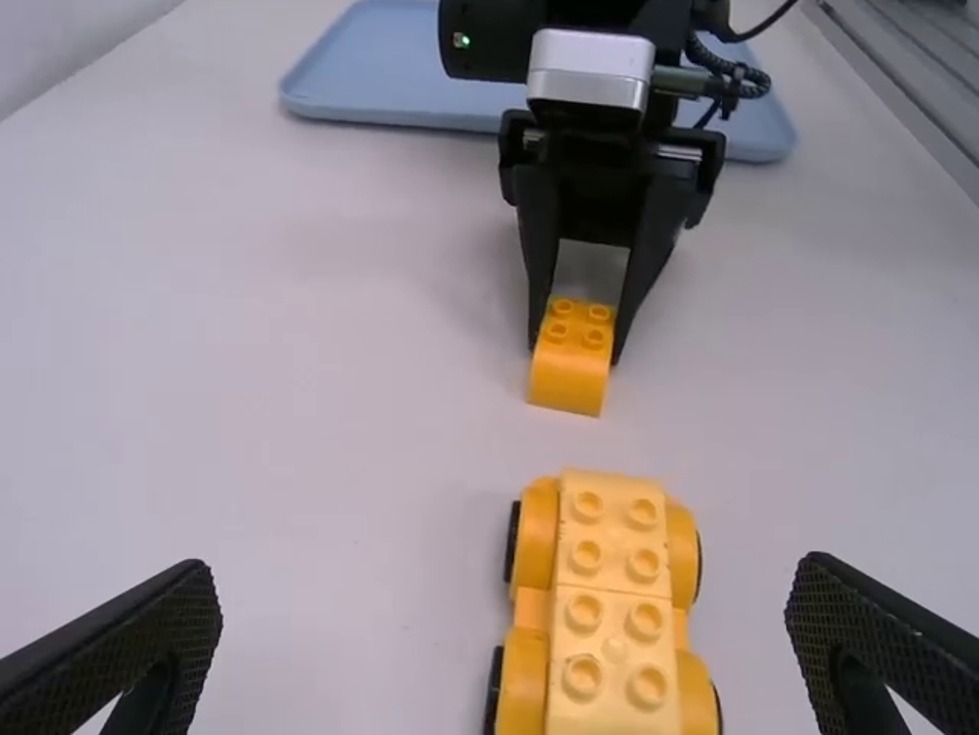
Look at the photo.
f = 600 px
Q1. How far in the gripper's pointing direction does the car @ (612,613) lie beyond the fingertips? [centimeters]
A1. 4.4

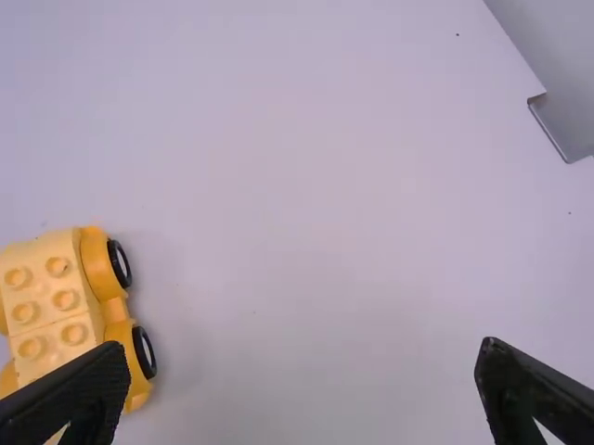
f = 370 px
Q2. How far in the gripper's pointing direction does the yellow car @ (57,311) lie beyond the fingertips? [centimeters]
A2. 5.5

